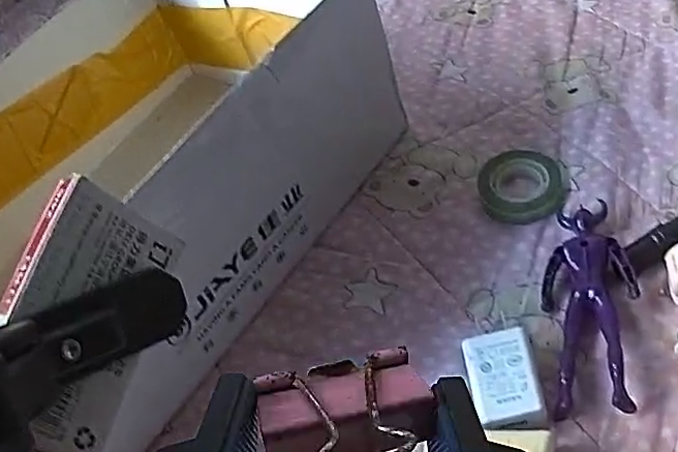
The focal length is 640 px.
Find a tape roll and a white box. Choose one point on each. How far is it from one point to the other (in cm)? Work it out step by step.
Tape roll: pixel (524, 183), depth: about 34.9 cm
White box: pixel (279, 211), depth: about 32.5 cm
Difference in the image plane: about 13.6 cm
Depth difference = 34.9 - 32.5 = 2.4 cm
Total distance = sqrt(difference in the image plane^2 + depth difference^2) = sqrt(13.6^2 + 2.4^2) = 13.8 cm
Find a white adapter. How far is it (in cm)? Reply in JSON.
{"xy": [503, 366], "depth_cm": 26.7}
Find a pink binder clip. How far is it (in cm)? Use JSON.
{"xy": [346, 408], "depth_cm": 11.5}
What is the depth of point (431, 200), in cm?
36.4
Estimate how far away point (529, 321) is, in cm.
29.7
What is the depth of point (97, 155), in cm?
47.4
